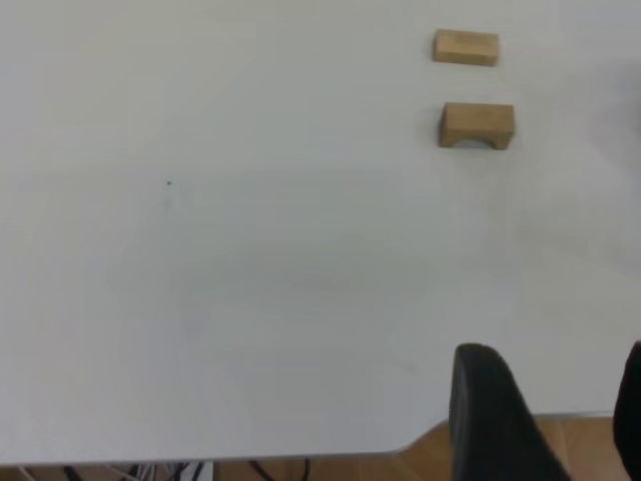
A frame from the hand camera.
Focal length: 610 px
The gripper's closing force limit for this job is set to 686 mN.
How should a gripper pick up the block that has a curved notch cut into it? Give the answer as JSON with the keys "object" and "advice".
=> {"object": "block with a curved notch", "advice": "Close the fingers gently on two opposite flat sides, avoiding the notch, then lift straight up."}
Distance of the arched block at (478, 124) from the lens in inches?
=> about 21.7 in
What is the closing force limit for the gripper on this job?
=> The closing force limit is 686 mN.
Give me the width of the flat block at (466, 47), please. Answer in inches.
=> about 1.2 in
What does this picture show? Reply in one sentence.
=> A white tabletop seen from above holds two small tan blocks, one with an arched notch, with dark gripper fingers at the lower right and cables visible below the table's edge.
